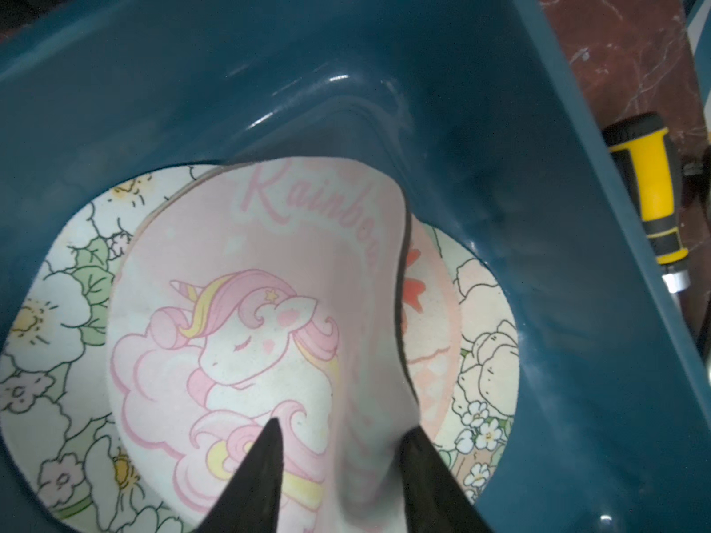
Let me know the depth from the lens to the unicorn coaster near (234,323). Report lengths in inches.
About 5.4 in.
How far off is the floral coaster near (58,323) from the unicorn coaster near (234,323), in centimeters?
About 8.1 cm.
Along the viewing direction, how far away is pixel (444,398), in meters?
Roughly 0.164 m.
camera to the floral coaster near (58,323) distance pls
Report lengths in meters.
About 0.131 m from the camera.
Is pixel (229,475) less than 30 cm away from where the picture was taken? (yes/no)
yes
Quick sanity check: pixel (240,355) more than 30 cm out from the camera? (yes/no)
no
